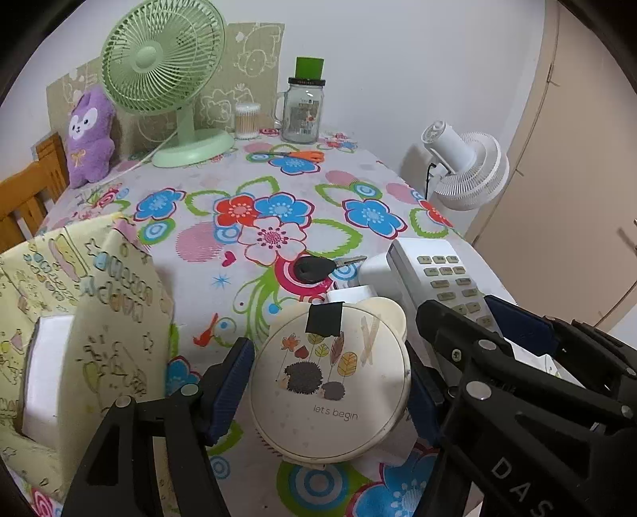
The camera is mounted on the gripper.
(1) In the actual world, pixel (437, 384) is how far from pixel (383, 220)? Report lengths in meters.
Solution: About 0.247 m
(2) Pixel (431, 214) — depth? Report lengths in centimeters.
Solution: About 32.4 cm
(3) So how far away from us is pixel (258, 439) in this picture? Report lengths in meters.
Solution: About 0.127 m
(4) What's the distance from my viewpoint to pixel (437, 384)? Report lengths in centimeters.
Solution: About 7.6 cm
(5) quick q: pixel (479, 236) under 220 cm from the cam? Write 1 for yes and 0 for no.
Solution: 1
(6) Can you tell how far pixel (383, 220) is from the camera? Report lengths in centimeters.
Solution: About 29.3 cm
